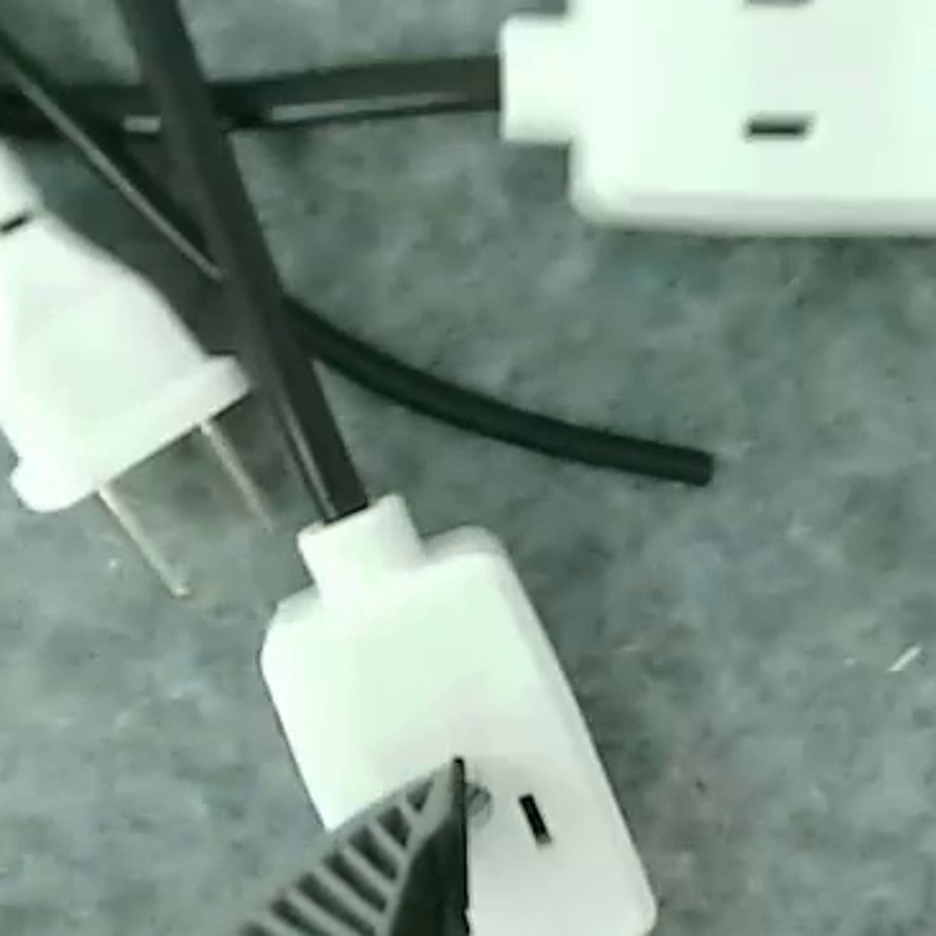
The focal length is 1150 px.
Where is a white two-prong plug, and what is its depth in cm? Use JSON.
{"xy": [62, 345], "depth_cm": 11.2}
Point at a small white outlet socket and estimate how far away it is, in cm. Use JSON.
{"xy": [442, 715], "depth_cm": 12.5}
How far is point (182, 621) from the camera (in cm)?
13.4
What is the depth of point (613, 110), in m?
0.112
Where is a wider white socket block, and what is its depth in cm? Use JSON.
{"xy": [794, 93], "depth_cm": 11.2}
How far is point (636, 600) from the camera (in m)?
0.141
